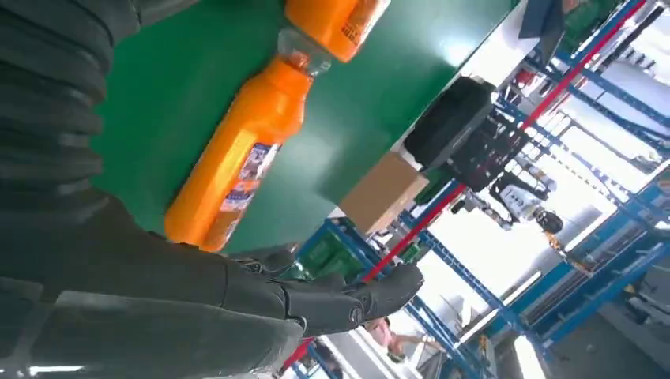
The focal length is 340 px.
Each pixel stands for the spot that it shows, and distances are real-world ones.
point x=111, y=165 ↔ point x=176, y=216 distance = 4.6 inches
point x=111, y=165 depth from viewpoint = 12.3 inches
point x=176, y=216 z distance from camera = 16.3 inches
